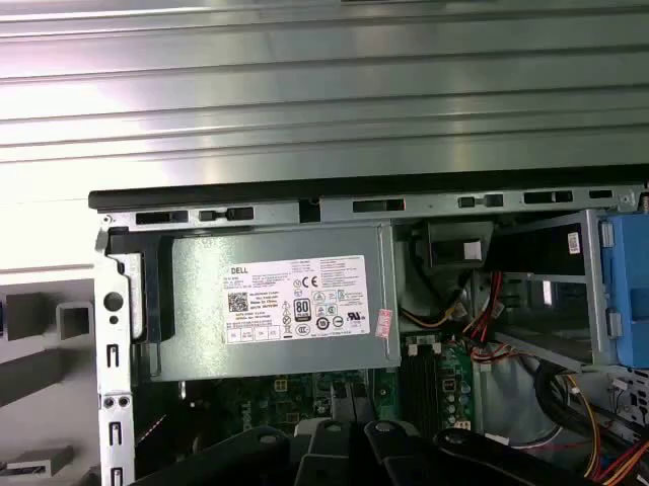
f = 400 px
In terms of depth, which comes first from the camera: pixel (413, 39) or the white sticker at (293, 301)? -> The white sticker at (293, 301) is closer to the camera.
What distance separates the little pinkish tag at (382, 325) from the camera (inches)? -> I'd say 8.5 in.
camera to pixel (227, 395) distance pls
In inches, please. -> The depth is 13.7 in.
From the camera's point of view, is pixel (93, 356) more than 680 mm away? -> no
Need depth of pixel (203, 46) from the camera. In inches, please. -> Depth: 15.0 in.
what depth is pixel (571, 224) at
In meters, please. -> About 0.235 m from the camera.
